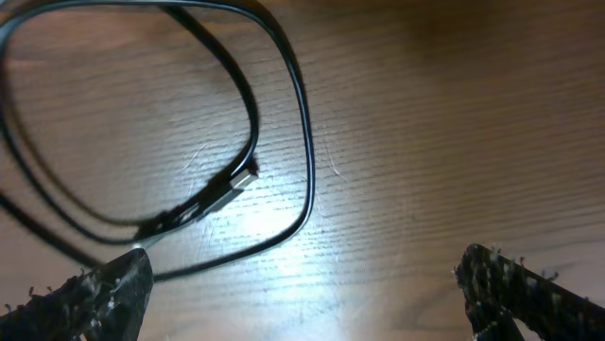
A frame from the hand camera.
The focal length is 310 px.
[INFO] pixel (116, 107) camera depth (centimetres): 15.3
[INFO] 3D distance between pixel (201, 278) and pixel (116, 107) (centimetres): 11.4
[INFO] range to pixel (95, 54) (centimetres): 14.3
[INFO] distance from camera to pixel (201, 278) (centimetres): 19.8
